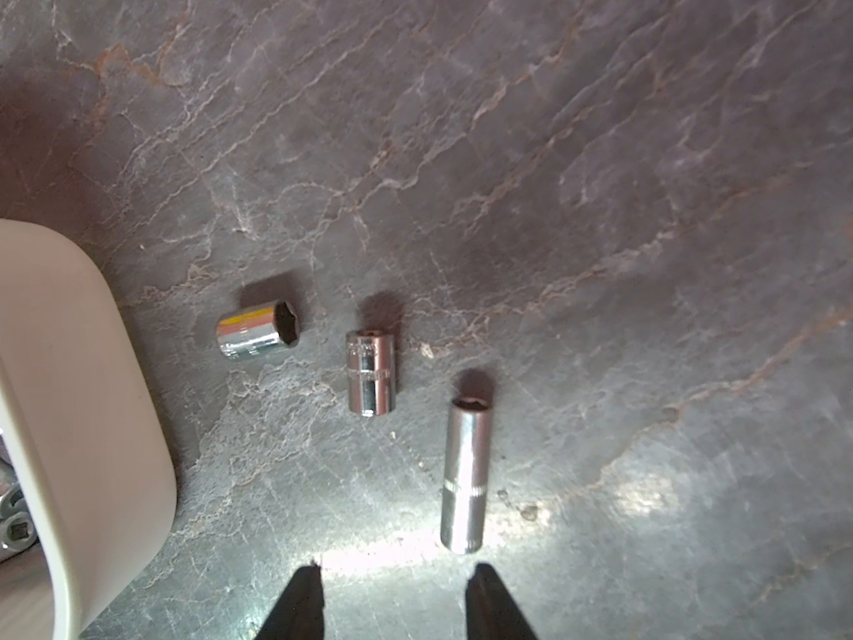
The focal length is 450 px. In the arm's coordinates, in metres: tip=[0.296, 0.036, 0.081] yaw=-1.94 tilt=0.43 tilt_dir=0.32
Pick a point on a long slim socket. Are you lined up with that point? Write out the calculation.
Long slim socket: at (470, 409)
Going straight down, the gripper lands at: (441, 471)
Gap right in the image: about 0.009 m
Gap up in the image: about 0.021 m
Image right, in the arm's axes = (cos(yaw), sin(yaw)) = (cos(-1.94), sin(-1.94)) = (-0.361, -0.933)
Image up, in the arm's axes = (-sin(yaw), cos(yaw)) = (0.933, -0.361)
Move = gap right * image right + gap up * image up = 0.009 * (-0.361, -0.933) + 0.021 * (0.933, -0.361) = (0.016, -0.016) m
Target = tip + move = (0.296, 0.036) + (0.016, -0.016) = (0.312, 0.020) m
Length of the move = sqrt(0.016^2 + (-0.016)^2) = 0.023 m
Lined up (within 0.02 m)? 0.023 >= 0.02, so no
